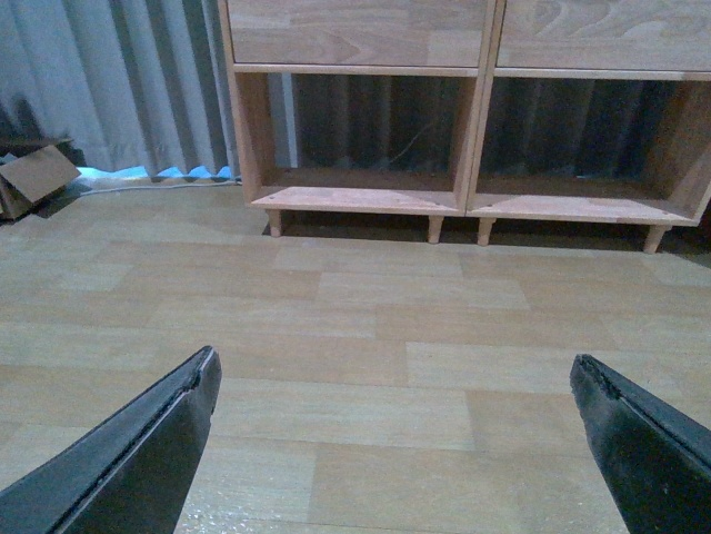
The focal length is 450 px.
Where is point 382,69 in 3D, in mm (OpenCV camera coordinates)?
(63, -467, 1014)

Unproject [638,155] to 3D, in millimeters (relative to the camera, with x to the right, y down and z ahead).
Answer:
(900, -374, 1396)

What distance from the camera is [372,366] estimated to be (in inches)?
33.15

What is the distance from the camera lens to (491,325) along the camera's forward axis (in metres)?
0.95

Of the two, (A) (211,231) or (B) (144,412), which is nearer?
(B) (144,412)

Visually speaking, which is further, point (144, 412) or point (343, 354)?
point (343, 354)

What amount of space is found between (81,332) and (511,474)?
2.801ft

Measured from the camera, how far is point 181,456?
0.08 m

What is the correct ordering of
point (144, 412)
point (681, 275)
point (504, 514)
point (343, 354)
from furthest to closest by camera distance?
point (681, 275)
point (343, 354)
point (504, 514)
point (144, 412)

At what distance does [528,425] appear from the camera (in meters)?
0.73

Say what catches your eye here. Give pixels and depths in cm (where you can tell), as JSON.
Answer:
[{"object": "cardboard box", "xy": [34, 177]}, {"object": "wood floor", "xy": [367, 323], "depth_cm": 95.4}]

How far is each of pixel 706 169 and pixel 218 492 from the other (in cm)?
133.1

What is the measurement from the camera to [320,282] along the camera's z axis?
3.568 feet

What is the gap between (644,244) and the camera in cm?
125.3

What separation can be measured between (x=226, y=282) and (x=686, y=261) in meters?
1.23

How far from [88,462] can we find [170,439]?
0.59 inches

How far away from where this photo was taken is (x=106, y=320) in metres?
0.94

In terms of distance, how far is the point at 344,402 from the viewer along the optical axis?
0.77 m
